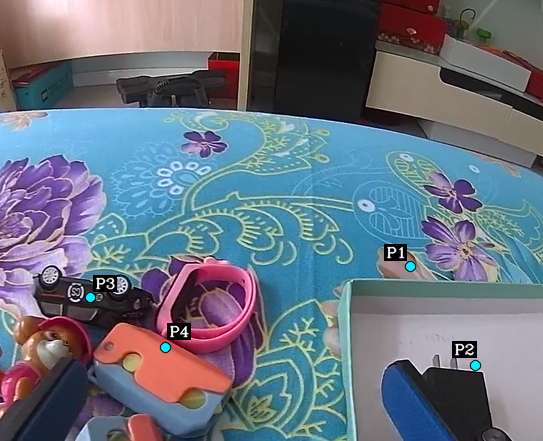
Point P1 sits 24.6cm from the camera.
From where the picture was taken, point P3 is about 16.9cm away.
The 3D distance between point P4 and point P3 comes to 5.0cm.
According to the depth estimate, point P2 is 18.6cm from the camera.
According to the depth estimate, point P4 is 16.2cm from the camera.
